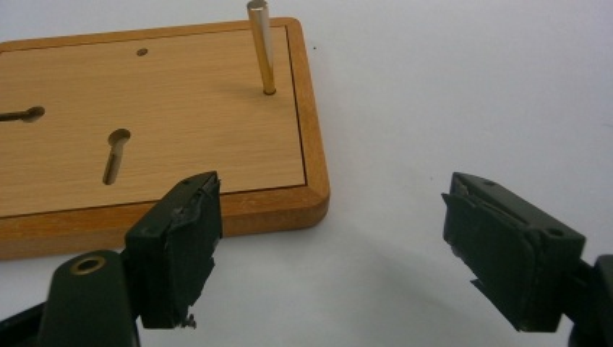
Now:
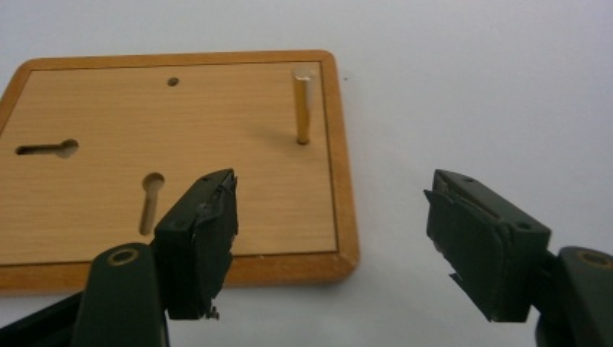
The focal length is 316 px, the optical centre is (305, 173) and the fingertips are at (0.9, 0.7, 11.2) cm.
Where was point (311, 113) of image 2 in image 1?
[276, 68]
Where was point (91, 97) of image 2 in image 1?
[60, 70]
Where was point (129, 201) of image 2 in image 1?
[94, 155]
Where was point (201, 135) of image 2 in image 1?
[169, 94]
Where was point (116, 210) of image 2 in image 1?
[80, 164]
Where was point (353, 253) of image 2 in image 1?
[322, 186]
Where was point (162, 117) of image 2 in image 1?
[130, 82]
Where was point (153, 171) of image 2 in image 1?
[120, 127]
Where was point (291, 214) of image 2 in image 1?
[258, 155]
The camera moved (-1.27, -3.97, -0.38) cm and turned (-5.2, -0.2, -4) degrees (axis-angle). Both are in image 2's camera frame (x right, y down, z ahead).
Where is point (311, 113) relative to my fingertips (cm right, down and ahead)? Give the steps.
Same point in image 1: (276, 68)
Lens distortion: small
Without the rotation = (276, 68) rotated by (5.2, 0.2, 4) degrees = (285, 33)
Parallax in y = 33 - 113 = -80 px
Pixels from centre = 33 - 173 = -140 px
Depth = (focal length × move down - pixels from centre × move ahead) / parallax = (316 × (-3.97) - (-140) × (-0.38)) / (-80) = (-1254.52 - 53.2) / (-80) = -1307.72 / (-80) = 16.3 cm
Right of the camera = (x - centre x) × depth / focal length = (311 - 305) × 16.3 / 316 = 0.3 cm
Down from the camera = (y - centre y) × depth / focal length = (113 - 173) × 16.3 / 316 = -3.1 cm
Offset = (right, down, depth) - fingertips = (0.3, -3.1, 16.3) - (0.9, 0.7, 11.2) = (-0.6, -3.8, 5.1) cm
If I closed now, would that point be between the fingertips? no
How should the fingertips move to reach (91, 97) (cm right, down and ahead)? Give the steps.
Same point in image 1: (60, 70)
Lens distortion: small
Without the rotation = (60, 70) rotated by (5.2, 0.2, 4) degrees = (62, 20)
Parallax in y = 20 - 97 = -77 px
Pixels from centre = 20 - 173 = -153 px
Depth = (focal length × move down - pixels from centre × move ahead) / parallax = (316 × (-3.97) - (-153) × (-0.38)) / (-77) = (-1254.52 - 58.14) / (-77) = -1312.66 / (-77) = 17.0 cm
Right of the camera ≈ -11.7 cm
Down from the camera ≈ -4.1 cm
Offset = (right, down, depth) - fingertips = (-11.7, -4.1, 17.0) - (0.9, 0.7, 11.2) = (-12.6, -4.8, 5.8) cm
If I closed now, would that point be between the fingertips? no
